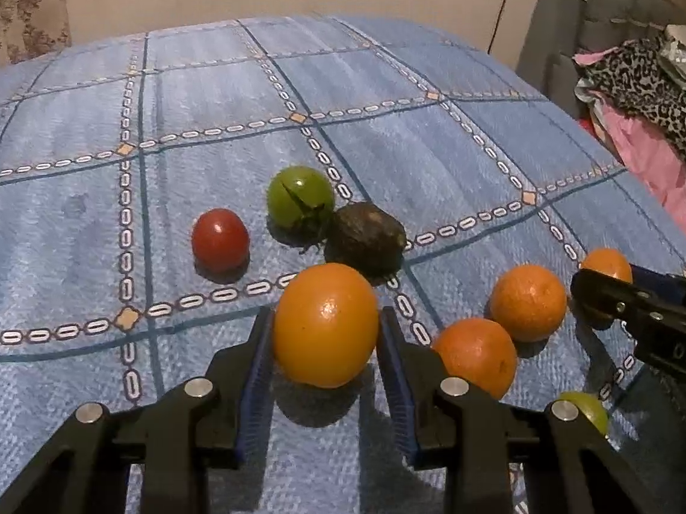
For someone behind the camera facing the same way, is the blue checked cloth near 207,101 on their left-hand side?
yes
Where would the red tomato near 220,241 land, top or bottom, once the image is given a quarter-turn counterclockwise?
bottom
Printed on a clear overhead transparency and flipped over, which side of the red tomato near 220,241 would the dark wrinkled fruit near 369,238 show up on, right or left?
left
